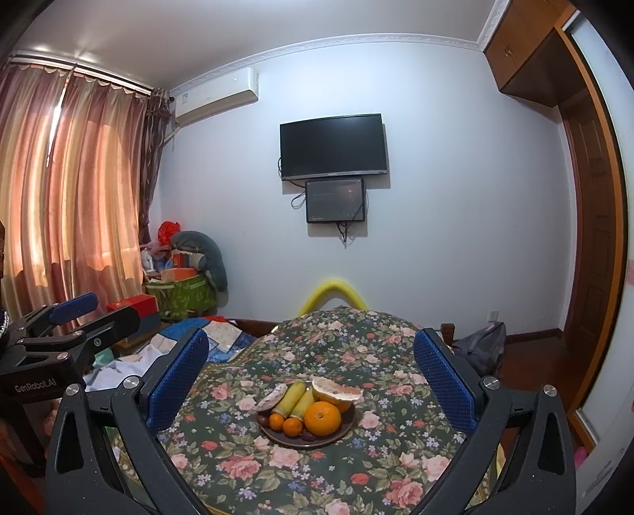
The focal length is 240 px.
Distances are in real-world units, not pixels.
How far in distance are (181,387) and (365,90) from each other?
6.400ft

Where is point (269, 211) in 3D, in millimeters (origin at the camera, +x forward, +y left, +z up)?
(1783, 301, 381)

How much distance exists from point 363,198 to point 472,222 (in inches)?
31.61

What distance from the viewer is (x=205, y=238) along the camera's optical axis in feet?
5.905

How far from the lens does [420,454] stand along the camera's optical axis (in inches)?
11.71

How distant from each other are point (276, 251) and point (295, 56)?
1.676 meters

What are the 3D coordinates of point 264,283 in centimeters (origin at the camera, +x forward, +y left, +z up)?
(188.3, 34.8, -15.5)

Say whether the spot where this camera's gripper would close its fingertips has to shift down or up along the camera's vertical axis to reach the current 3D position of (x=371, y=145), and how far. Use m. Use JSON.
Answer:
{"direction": "up", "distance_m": 0.809}

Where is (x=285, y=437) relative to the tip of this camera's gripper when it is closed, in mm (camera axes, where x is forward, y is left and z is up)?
(236, 46, -283)

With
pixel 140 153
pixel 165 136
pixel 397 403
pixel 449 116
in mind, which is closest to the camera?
pixel 397 403

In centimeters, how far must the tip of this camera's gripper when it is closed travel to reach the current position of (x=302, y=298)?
171.2

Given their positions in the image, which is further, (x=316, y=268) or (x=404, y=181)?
(x=316, y=268)

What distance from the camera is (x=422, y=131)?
1.405 meters

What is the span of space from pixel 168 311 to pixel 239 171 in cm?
121.8

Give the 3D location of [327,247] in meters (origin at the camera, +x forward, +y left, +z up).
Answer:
(1.717, -0.126, 0.110)

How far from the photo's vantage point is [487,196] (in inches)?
53.35

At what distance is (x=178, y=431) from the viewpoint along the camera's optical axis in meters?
0.339

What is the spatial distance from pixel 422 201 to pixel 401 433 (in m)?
1.481

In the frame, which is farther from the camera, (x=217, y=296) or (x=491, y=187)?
(x=217, y=296)

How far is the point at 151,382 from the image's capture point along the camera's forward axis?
0.072 meters

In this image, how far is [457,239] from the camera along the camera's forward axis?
1.472m

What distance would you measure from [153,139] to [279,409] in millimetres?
2441

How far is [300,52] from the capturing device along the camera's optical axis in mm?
1490

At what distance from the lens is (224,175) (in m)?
1.835

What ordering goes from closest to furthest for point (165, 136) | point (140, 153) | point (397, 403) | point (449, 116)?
1. point (397, 403)
2. point (449, 116)
3. point (140, 153)
4. point (165, 136)

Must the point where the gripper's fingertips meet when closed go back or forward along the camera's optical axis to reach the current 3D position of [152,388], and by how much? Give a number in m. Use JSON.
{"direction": "back", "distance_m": 0.060}

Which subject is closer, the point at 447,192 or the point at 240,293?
the point at 447,192
